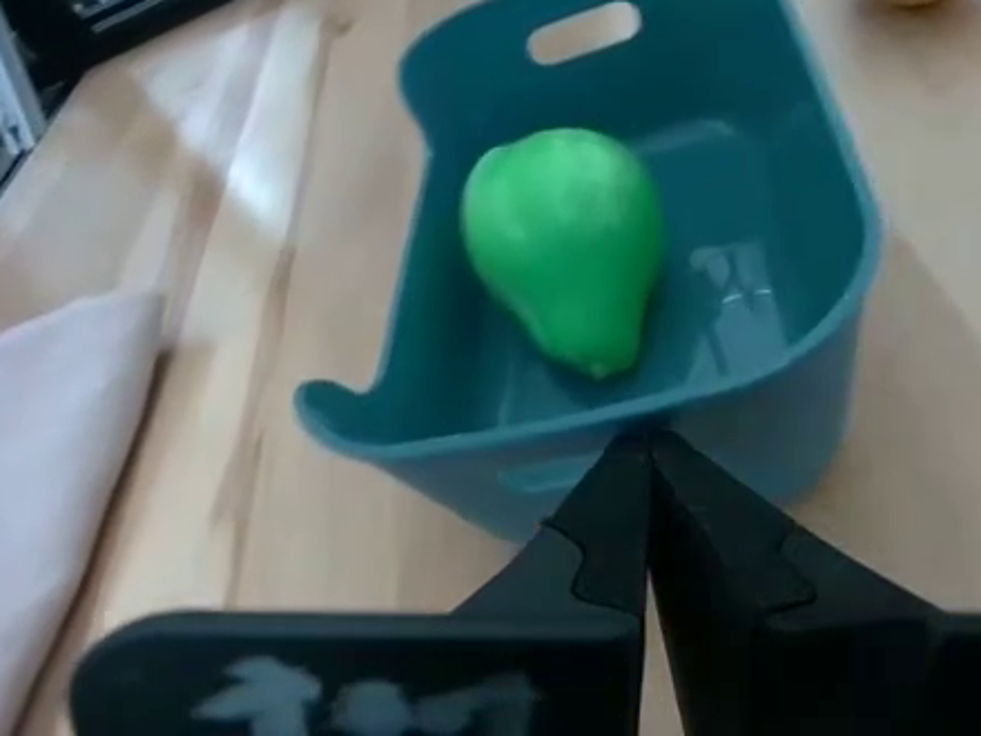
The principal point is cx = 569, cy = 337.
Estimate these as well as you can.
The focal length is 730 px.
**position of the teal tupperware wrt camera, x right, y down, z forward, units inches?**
(-1.0, 0.4, 7.4)

